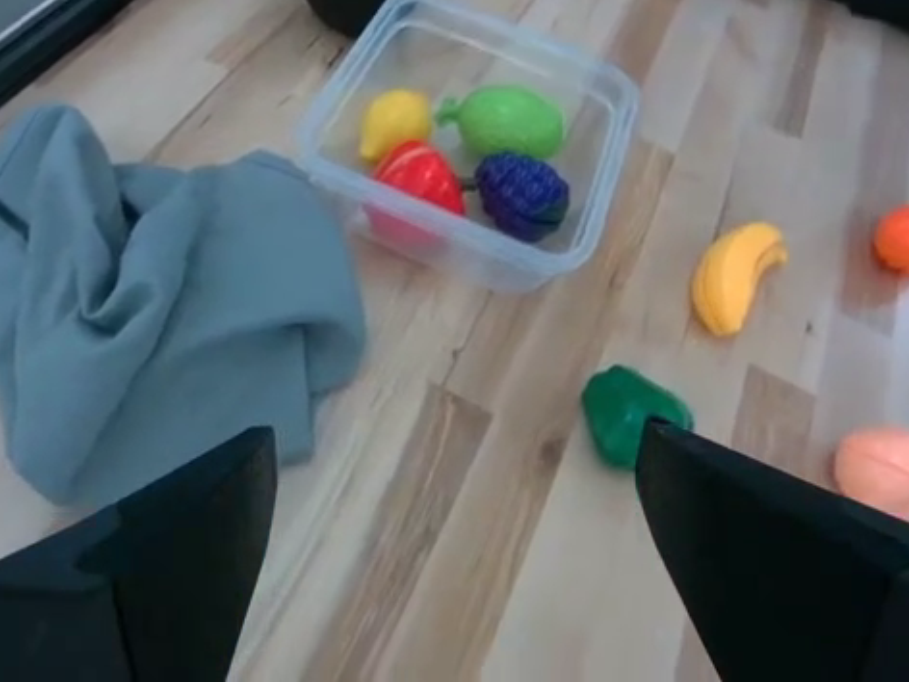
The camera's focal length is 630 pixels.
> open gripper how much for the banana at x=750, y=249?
~3.7cm
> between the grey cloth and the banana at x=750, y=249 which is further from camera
the banana
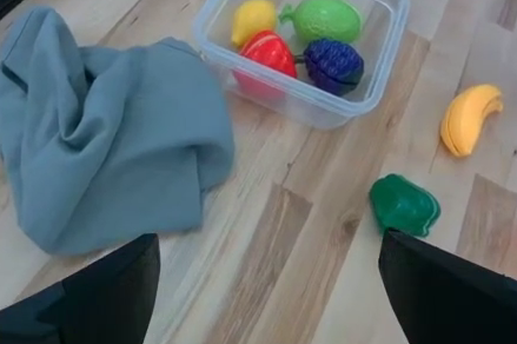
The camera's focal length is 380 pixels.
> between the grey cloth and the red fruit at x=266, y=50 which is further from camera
the red fruit
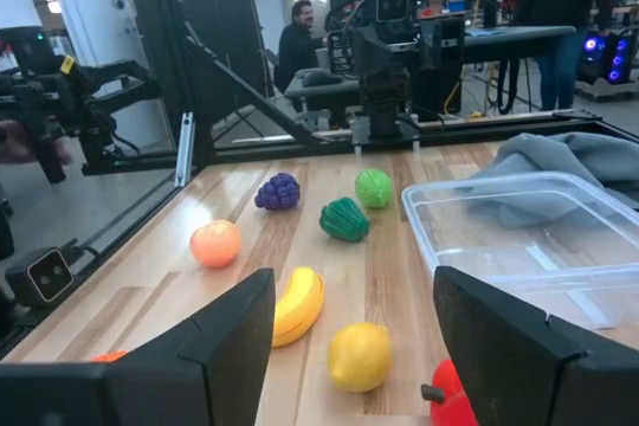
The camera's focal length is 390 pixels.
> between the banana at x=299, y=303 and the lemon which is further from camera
the banana
